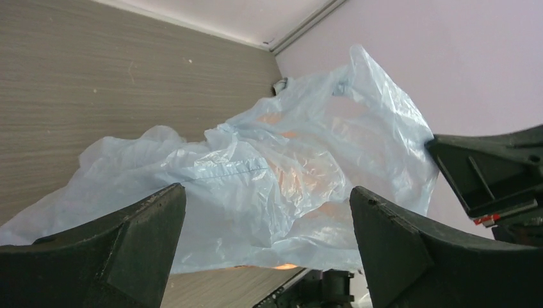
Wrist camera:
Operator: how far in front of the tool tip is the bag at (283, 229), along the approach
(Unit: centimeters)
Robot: 0.7
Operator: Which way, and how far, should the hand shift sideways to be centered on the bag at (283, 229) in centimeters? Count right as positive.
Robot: 1.2
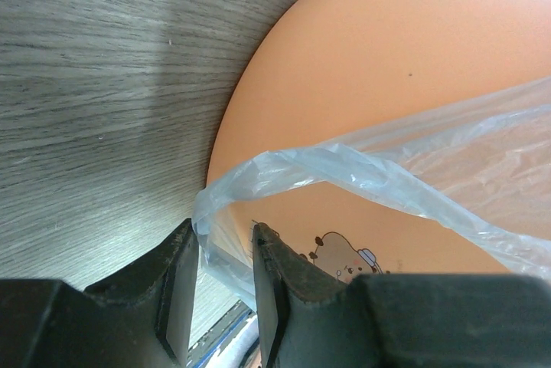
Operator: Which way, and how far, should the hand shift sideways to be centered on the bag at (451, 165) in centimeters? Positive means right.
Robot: 8.1
